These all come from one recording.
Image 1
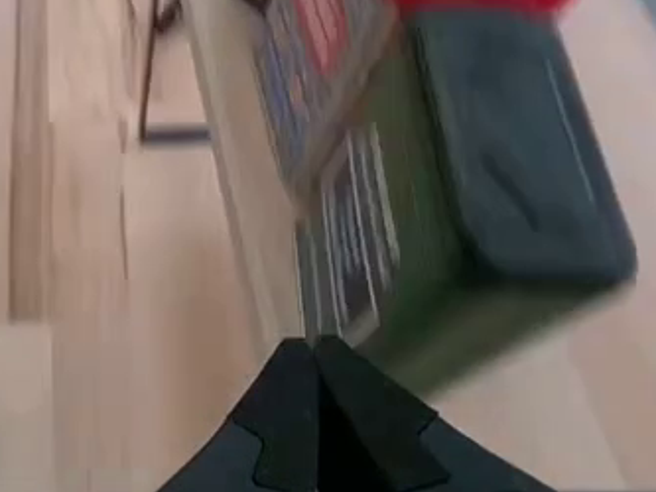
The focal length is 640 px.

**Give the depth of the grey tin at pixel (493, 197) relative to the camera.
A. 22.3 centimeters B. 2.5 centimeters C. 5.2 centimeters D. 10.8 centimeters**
D

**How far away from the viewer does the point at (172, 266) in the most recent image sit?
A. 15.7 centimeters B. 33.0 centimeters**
B

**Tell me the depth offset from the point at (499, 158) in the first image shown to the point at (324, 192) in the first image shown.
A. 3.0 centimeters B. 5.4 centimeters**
B

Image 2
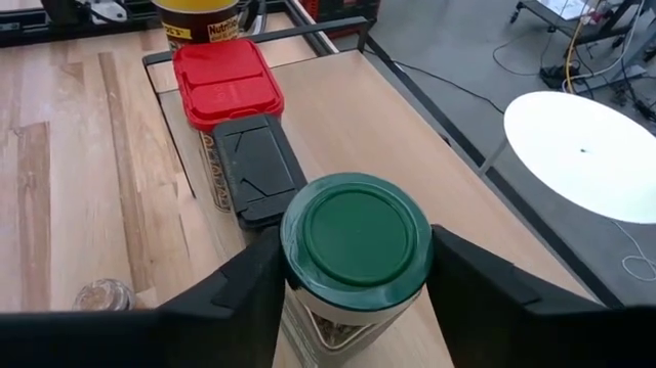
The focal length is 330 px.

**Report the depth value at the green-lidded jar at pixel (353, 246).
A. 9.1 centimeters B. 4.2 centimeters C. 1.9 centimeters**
A

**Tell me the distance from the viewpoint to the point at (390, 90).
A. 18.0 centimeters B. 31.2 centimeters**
B

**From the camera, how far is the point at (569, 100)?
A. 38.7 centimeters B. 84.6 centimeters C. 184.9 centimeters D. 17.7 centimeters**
B

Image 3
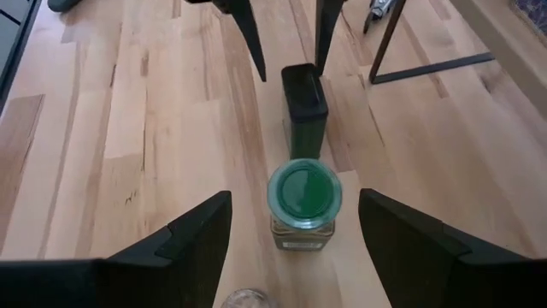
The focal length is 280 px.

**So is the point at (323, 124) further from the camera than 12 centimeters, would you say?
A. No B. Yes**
B

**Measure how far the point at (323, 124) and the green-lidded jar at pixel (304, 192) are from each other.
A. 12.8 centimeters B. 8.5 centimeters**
B

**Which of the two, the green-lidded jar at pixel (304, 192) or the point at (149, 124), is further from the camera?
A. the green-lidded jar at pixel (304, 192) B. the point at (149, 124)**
B

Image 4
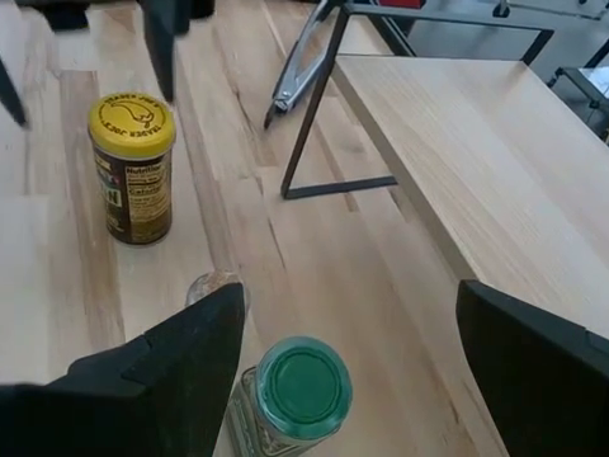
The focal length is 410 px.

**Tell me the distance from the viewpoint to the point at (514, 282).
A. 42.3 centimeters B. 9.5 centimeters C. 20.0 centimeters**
C

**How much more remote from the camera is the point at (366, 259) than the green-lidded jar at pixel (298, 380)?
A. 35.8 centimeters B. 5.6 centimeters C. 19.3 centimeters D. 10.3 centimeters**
C

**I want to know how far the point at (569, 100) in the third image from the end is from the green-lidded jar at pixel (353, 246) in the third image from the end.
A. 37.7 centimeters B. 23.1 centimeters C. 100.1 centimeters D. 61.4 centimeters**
C

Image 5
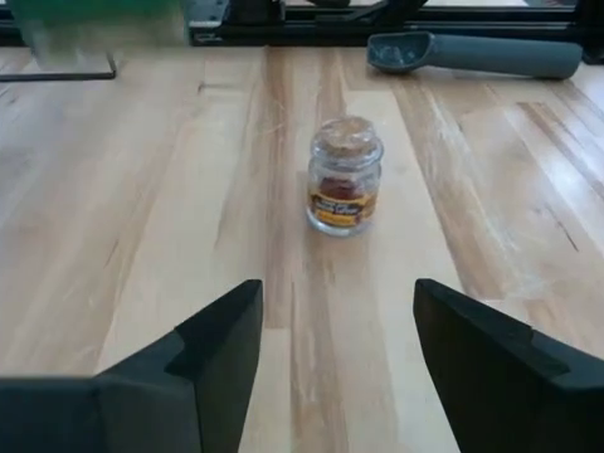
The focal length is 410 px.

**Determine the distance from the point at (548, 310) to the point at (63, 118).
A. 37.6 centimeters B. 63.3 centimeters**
A

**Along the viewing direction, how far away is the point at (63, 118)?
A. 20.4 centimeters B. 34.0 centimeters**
B

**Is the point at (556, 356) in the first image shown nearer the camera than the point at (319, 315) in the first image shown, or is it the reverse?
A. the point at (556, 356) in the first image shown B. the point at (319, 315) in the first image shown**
B

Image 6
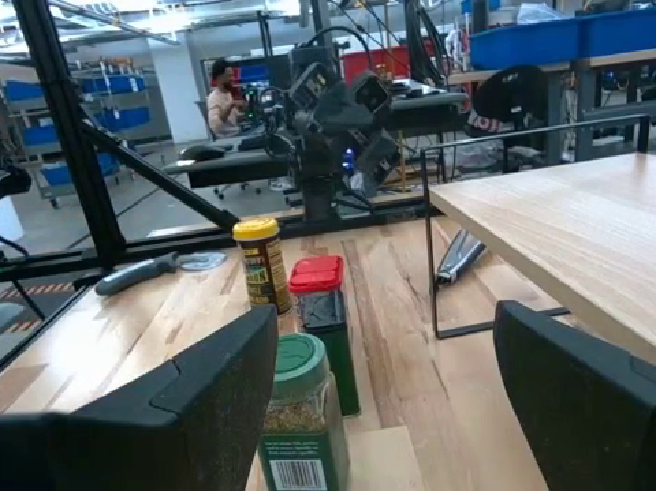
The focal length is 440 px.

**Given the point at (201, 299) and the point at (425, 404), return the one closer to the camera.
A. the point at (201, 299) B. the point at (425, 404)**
B

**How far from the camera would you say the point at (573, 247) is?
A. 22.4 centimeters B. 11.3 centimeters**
A

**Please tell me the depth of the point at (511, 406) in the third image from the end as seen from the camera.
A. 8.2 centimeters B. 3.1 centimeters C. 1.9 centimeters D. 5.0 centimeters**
A

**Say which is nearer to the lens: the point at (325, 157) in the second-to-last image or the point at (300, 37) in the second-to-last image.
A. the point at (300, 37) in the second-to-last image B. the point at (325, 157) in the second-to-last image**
B

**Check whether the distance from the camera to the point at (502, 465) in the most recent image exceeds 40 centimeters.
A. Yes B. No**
B

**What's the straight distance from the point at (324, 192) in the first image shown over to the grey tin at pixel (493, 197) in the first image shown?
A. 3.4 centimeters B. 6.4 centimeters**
B

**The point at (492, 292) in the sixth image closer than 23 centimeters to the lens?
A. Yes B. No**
B

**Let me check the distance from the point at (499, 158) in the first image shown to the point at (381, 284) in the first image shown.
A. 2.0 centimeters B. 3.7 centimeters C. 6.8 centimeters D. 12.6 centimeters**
B

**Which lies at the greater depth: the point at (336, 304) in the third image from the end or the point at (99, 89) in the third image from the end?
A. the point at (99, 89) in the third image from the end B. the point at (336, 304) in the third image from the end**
A

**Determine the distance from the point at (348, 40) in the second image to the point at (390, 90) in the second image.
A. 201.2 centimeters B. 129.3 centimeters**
A

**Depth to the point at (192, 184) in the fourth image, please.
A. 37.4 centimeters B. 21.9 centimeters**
A

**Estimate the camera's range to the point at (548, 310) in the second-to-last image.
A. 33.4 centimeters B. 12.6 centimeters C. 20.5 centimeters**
C

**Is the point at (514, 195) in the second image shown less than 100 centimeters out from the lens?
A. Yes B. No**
B

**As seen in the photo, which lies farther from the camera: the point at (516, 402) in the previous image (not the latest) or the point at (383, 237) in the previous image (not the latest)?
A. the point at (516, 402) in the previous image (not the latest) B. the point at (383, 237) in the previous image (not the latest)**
B

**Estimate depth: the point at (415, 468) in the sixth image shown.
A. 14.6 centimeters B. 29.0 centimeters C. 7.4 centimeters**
B

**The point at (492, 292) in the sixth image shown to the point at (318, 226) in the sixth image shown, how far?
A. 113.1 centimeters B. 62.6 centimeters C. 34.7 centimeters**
C

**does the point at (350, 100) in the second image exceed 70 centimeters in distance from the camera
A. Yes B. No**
B

